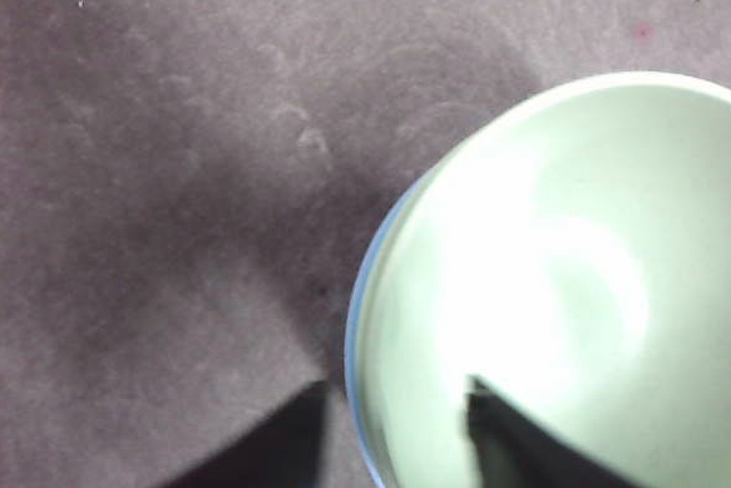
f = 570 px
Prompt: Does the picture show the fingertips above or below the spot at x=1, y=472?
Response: above

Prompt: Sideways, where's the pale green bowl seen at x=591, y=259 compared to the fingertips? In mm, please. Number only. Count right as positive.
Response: 68

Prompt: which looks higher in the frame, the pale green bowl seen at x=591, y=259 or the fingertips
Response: the pale green bowl seen at x=591, y=259

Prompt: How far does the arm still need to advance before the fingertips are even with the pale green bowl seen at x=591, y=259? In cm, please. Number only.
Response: 7.6

